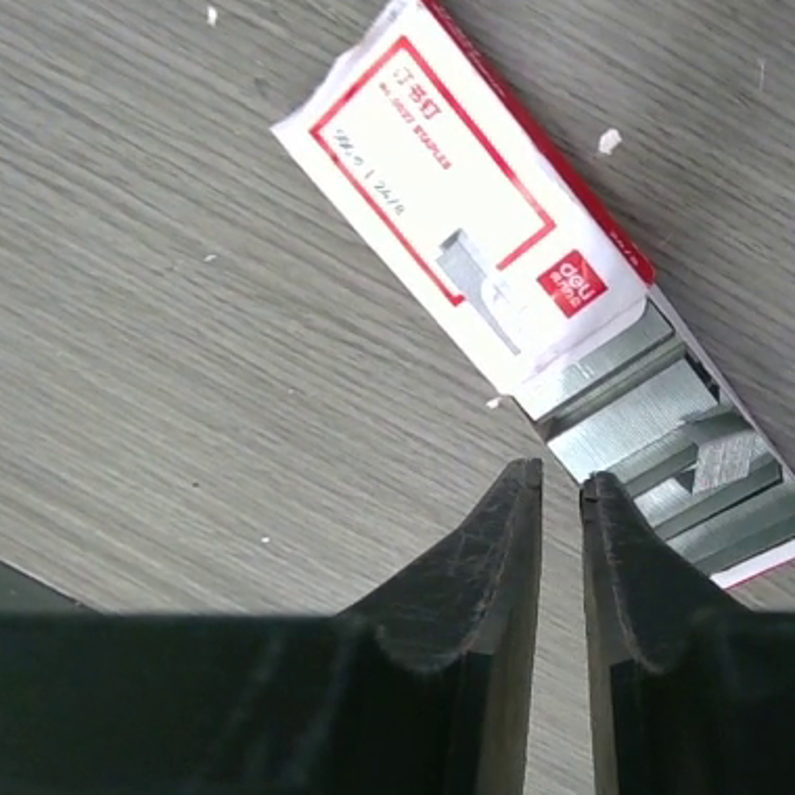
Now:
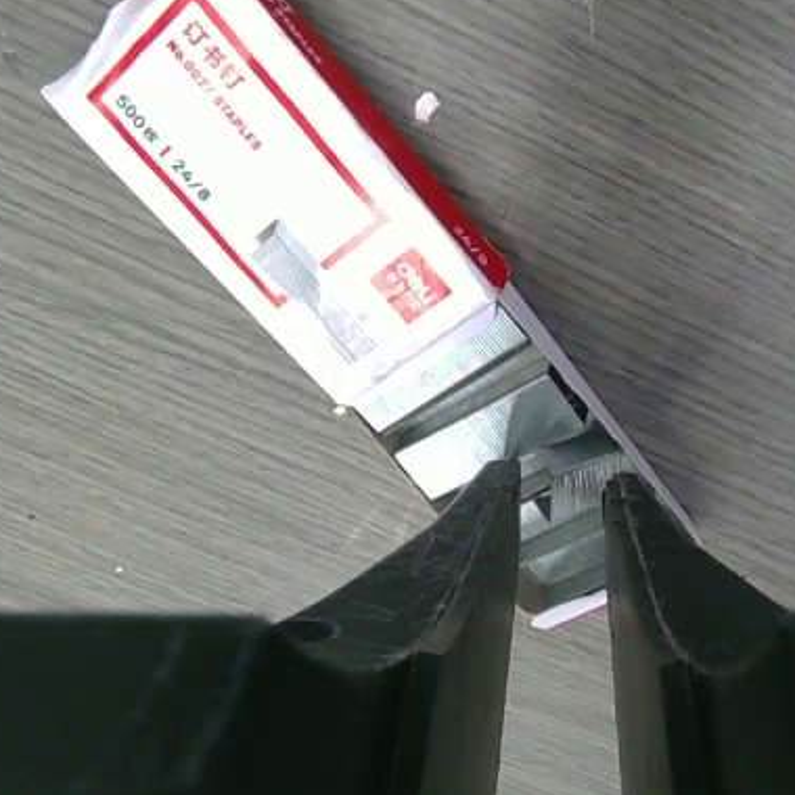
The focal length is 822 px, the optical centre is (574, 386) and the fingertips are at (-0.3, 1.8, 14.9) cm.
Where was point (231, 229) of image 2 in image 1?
[419, 239]
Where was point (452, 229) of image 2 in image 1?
[610, 233]
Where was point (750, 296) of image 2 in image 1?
out of view
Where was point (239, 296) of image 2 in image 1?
[420, 296]
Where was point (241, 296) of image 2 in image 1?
[422, 296]
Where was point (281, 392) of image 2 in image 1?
[442, 383]
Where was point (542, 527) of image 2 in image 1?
[685, 505]
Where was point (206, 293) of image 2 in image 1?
[391, 292]
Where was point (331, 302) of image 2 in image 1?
[502, 299]
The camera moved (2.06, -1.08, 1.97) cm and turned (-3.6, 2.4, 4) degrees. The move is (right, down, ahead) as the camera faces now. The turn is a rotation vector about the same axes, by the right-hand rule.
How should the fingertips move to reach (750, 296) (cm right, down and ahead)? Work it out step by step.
In image 1: out of view, so can't triangulate
Estimated depth ≈ 14.1 cm
Right of the camera = (x − centre x) × depth / focal length = (750 − 574) × 14.1 / 822 = 3.0 cm
Down from the camera = (y − centre y) × depth / focal length = (296 − 386) × 14.1 / 822 = -1.5 cm
From the fingertips = (right, down, depth) − fingertips = (3.0, -1.5, 14.1) − (-0.3, 1.8, 14.9) = (3.3, -3.3, -0.8) cm
If I closed now, would that point be between the fingertips? no
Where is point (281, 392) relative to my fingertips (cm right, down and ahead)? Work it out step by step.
In image 1: (442, 383)
Lens distortion: small
With the camera's turn undone = (442, 383) rotated by (3.6, -2.4, -4) degrees = (404, 342)
Shift in x = 404 − 281 = 123 px
Pixels from centre = 404 − 574 = -170 px
Depth = (focal length × move right − pixels from centre × move ahead) / shift = (822 × 2.06 − (-170) × 1.97) / 123 = (1693.32 − (-334.9)) / 123 = 2028.22 / 123 = 16.5 cm
Right of the camera = (x − centre x) × depth / focal length = (281 − 574) × 16.5 / 822 = -5.9 cm
Down from the camera = (y − centre y) × depth / focal length = (392 − 386) × 16.5 / 822 = 0.1 cm
From the fingertips = (right, down, depth) − fingertips = (-5.9, 0.1, 16.5) − (-0.3, 1.8, 14.9) = (-5.6, -1.7, 1.6) cm
If I closed now, would that point be between the fingertips? no
